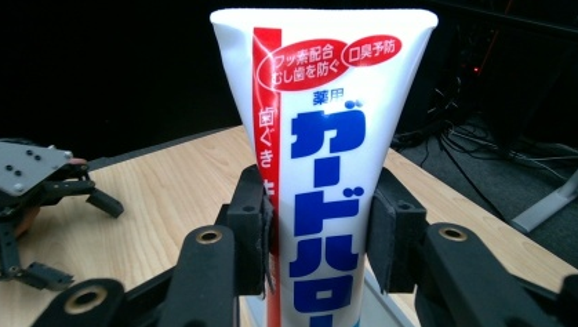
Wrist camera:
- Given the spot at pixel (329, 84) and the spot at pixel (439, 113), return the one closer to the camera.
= spot at pixel (329, 84)
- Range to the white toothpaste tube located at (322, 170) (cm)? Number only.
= 7.8
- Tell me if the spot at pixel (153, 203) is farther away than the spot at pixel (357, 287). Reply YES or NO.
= YES
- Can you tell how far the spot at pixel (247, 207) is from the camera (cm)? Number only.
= 7.4
